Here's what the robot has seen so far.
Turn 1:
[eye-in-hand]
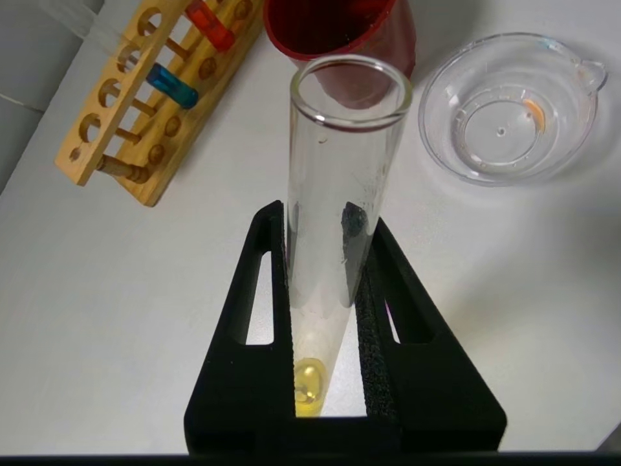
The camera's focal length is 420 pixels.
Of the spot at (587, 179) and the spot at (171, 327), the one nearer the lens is the spot at (587, 179).
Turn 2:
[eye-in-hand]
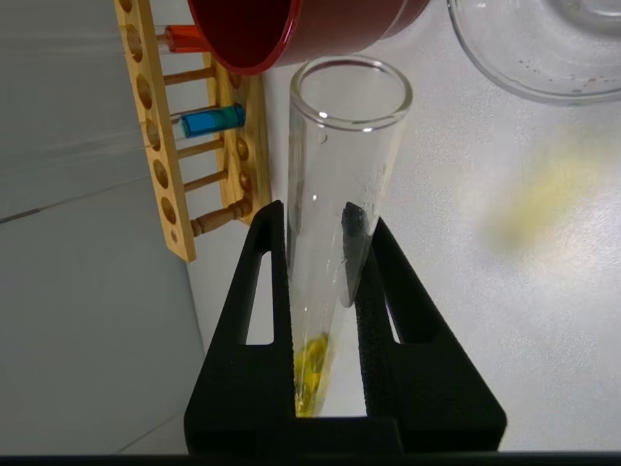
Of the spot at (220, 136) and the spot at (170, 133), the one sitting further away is the spot at (220, 136).
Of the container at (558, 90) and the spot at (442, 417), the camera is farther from the container at (558, 90).
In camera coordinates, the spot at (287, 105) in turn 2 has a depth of 31 cm.
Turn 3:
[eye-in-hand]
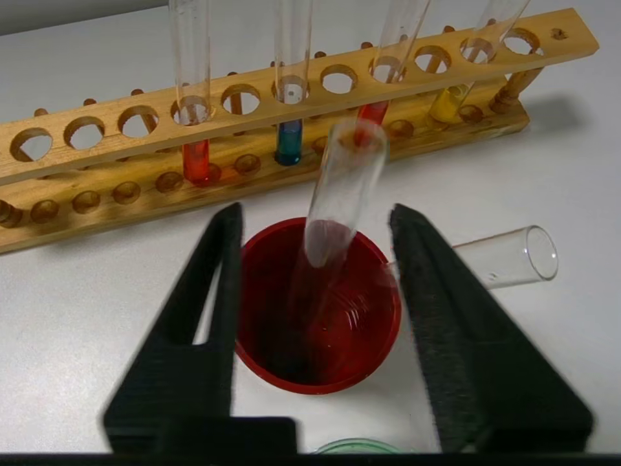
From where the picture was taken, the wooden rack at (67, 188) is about 29 cm away.
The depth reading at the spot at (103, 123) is 23 cm.
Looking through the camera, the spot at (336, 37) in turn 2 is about 17 cm away.
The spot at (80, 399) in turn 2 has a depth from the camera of 57 cm.
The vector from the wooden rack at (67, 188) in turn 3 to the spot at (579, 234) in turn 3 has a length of 38 cm.
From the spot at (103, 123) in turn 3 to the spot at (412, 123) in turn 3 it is 22 cm.
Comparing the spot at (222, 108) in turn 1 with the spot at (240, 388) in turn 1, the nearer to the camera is the spot at (240, 388) in turn 1.
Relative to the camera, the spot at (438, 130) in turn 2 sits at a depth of 22 cm.
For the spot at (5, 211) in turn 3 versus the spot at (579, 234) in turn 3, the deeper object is the spot at (579, 234) in turn 3.
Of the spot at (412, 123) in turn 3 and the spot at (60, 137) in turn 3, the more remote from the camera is the spot at (412, 123) in turn 3.
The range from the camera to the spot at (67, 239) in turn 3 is 29 cm.
